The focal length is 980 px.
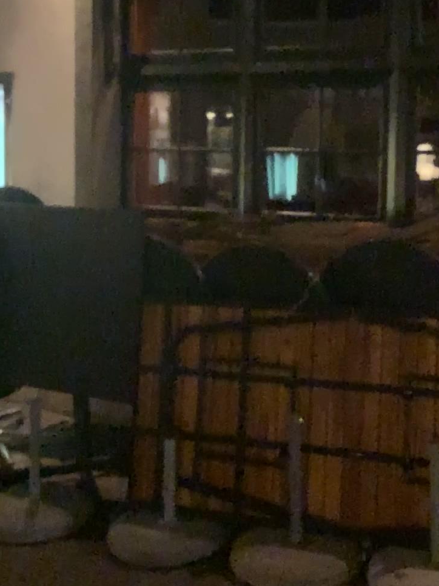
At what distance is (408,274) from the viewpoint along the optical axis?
3459mm

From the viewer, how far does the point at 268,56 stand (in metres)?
4.74

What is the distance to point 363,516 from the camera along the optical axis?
3.46m

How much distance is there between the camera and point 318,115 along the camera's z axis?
4650mm

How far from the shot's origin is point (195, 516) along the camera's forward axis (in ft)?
12.1

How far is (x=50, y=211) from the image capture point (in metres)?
4.27

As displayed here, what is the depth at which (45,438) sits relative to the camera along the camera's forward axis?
3.95m

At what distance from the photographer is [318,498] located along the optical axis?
11.6 ft

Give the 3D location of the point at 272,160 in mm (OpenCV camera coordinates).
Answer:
(261, -652, 4804)

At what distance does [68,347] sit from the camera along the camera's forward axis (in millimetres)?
4225

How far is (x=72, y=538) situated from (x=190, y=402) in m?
0.65

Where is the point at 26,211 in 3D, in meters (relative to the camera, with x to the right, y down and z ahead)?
(-0.83, -0.36, 4.31)

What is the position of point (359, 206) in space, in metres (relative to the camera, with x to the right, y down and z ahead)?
(0.66, -0.41, 4.58)
